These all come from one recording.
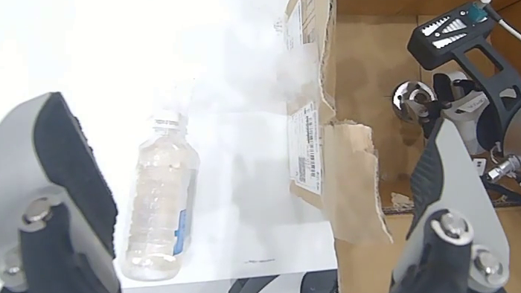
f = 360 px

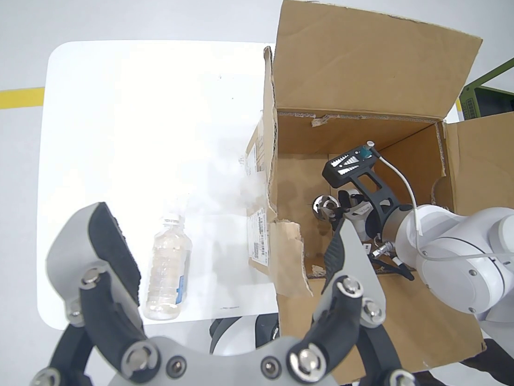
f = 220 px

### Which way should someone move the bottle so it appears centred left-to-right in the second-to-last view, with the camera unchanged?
right

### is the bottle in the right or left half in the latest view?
left

